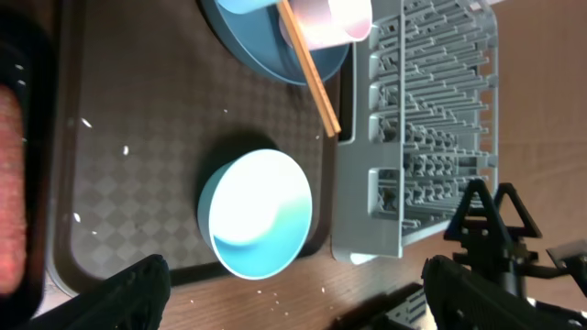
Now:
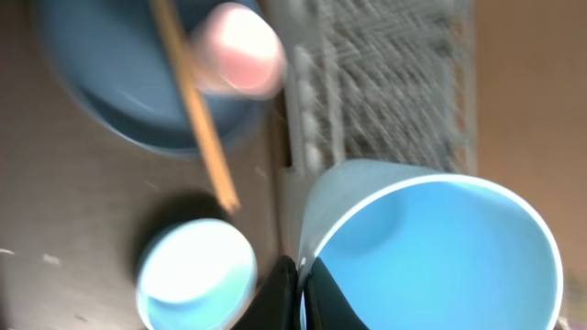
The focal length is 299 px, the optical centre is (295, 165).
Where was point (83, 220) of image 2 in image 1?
[160, 120]
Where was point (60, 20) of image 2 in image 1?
out of view
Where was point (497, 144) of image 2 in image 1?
[518, 173]
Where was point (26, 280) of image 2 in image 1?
[98, 163]
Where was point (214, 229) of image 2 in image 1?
[279, 166]
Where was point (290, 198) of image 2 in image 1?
[340, 167]
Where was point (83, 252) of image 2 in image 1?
[154, 154]
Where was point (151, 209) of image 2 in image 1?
[221, 133]
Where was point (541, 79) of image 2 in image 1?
[562, 112]
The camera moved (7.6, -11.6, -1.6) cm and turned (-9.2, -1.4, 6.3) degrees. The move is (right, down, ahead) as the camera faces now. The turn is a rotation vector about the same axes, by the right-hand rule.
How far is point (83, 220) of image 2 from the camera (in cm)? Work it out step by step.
Same point in image 1: (160, 120)
Lens distortion: small
Without the rotation = (160, 120) rotated by (9.2, 1.4, -6.3) degrees = (157, 85)
Shift in y = 85 − 220 = -135 px
Pixels from centre = 85 − 165 = -80 px
Depth = (focal length × move down − pixels from centre × move ahead) ÷ shift = (299 × (-11.6) − (-80) × (-1.6)) ÷ (-135) = (-3468.4 − 128) ÷ (-135) = -3596.4 ÷ (-135) = 26.6 cm
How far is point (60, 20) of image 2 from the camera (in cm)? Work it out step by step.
Same point in image 1: out of view, so can't triangulate
Depth ≈ 24.3 cm
